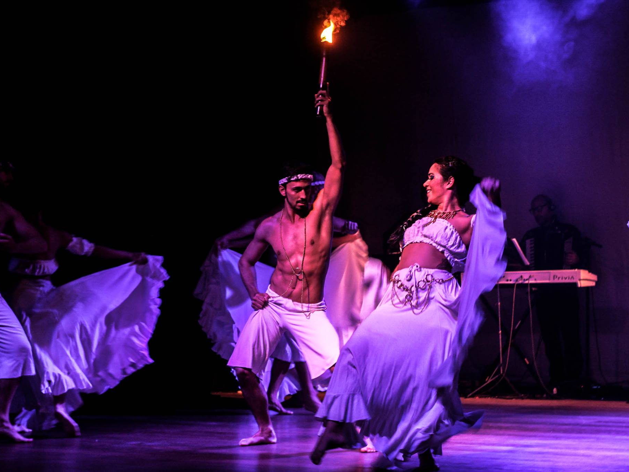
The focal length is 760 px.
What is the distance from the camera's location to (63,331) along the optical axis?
227 inches

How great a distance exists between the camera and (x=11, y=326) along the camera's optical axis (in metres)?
5.23

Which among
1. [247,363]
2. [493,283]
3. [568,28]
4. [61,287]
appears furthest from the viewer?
[568,28]

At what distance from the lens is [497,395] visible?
332 inches

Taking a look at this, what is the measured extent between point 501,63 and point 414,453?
6.95 m

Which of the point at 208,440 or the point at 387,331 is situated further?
the point at 208,440

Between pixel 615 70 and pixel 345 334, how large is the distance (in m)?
5.17

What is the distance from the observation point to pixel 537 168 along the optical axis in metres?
9.32

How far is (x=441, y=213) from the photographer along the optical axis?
4.01m

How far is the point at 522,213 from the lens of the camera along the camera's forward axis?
9355mm

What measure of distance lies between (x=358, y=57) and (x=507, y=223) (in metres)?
2.96

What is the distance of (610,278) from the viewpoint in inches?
350

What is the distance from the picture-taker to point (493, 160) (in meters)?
9.52

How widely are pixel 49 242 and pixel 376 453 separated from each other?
10.1 feet

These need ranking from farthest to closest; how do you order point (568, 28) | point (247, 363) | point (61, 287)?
1. point (568, 28)
2. point (61, 287)
3. point (247, 363)

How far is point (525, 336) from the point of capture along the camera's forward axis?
9246mm

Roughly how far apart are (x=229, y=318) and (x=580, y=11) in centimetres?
578

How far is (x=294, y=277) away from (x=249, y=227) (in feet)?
5.43

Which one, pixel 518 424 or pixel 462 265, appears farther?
pixel 518 424

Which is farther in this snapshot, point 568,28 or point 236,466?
point 568,28

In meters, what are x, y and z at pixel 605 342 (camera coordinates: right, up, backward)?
(3.38, -1.24, -8.87)

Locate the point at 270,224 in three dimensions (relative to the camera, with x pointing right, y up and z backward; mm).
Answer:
(-311, 82, -5331)

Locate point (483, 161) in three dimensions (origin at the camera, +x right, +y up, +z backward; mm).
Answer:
(2116, 935, -9557)
